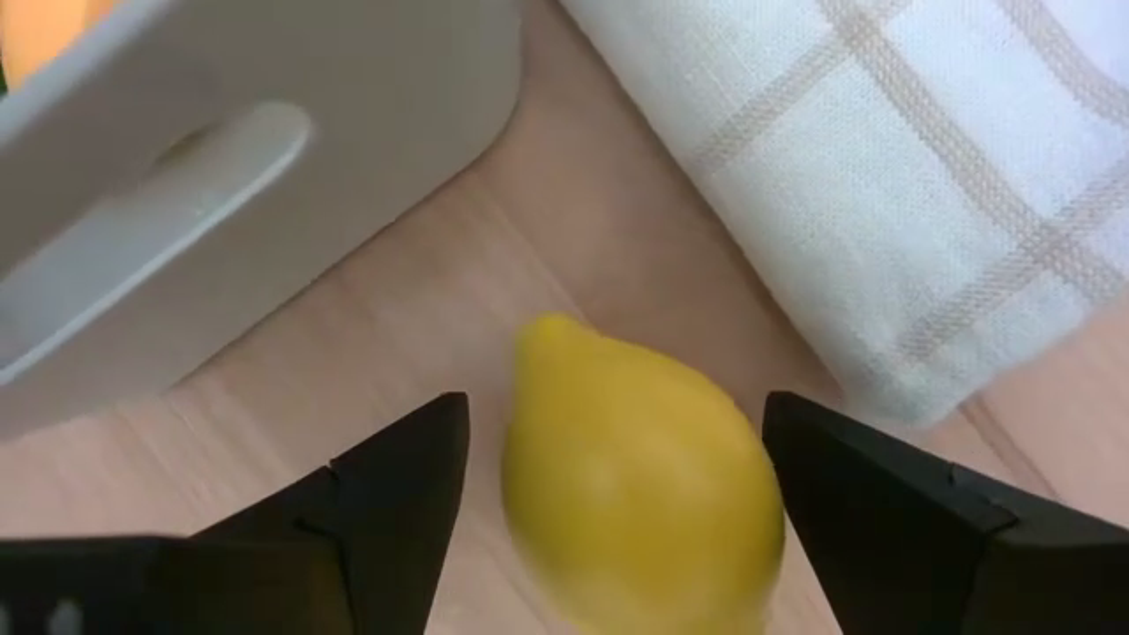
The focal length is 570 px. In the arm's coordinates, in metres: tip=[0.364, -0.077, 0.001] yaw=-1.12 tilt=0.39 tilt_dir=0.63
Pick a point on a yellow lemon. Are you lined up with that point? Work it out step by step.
Yellow lemon: pixel (644, 485)
Going straight down, the gripper lands at: (622, 423)
Offset right in the picture ≈ 0.003 m
Offset up in the picture ≈ -0.006 m
Picture right, in the arm's axes = (cos(yaw), sin(yaw)) = (cos(-1.12), sin(-1.12)) = (0.436, -0.900)
Picture up, in the arm's axes = (-sin(yaw), cos(yaw)) = (0.900, 0.436)
Move = offset right × picture right + offset up × picture up = 0.003 × (0.436, -0.900) + (-0.006) × (0.900, 0.436) = (-0.004, -0.005) m
Target = tip + move = (0.364, -0.077) + (-0.004, -0.005) = (0.360, -0.082) m
Distance to move = √((-0.004)² + (-0.005)²) = 0.006 m
Lined up (within 0.02 m)? 0.006 < 0.02, so yes
